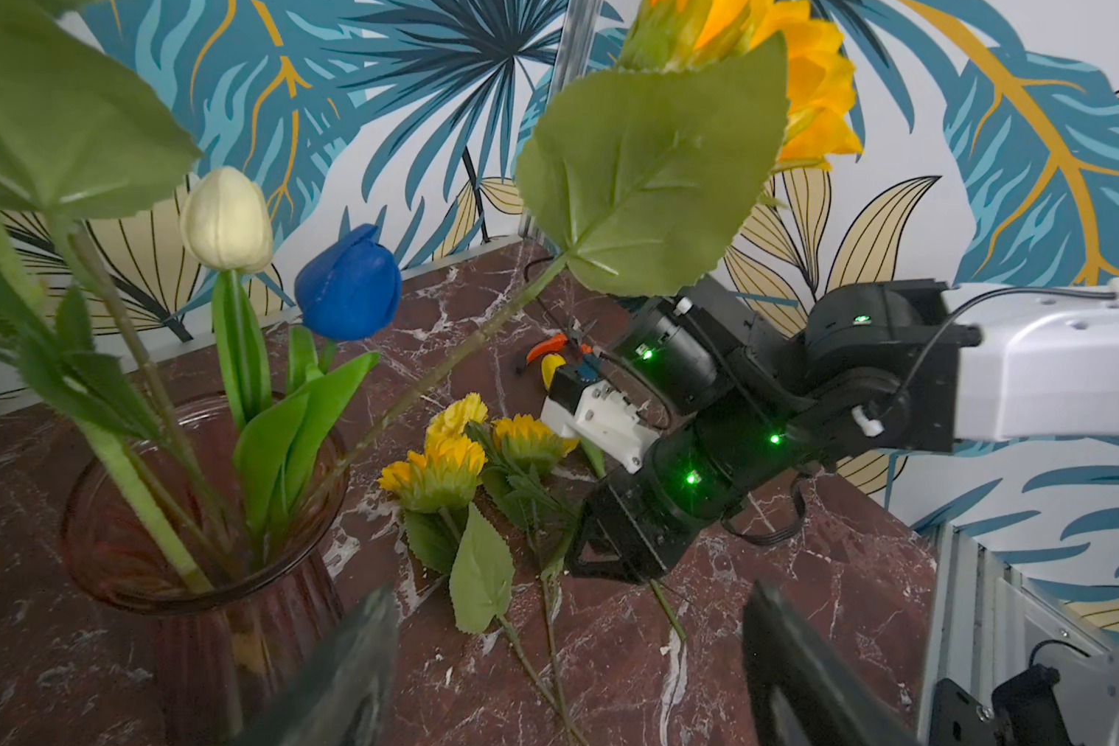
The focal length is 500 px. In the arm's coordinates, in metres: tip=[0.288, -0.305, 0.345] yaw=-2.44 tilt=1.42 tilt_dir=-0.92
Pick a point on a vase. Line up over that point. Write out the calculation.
Vase: pixel (208, 645)
Where the gripper would land: below the image
Error right in the image ≈ -0.118 m
Error up in the image ≈ 0.058 m
Image right, in the arm's axes = (cos(yaw), sin(yaw)) = (cos(-2.44), sin(-2.44)) = (-0.764, -0.645)
Image up, in the arm's axes = (-sin(yaw), cos(yaw)) = (0.645, -0.764)
Move = error right · image right + error up · image up = -0.118 · (-0.764, -0.645) + 0.058 · (0.645, -0.764) = (0.128, 0.032) m
Goal = tip + move = (0.288, -0.305) + (0.128, 0.032) = (0.416, -0.273) m
Distance to move = √(0.128² + 0.032²) = 0.132 m
Lined up to begin with (within 0.02 m)? 0.132 ≥ 0.02, so no
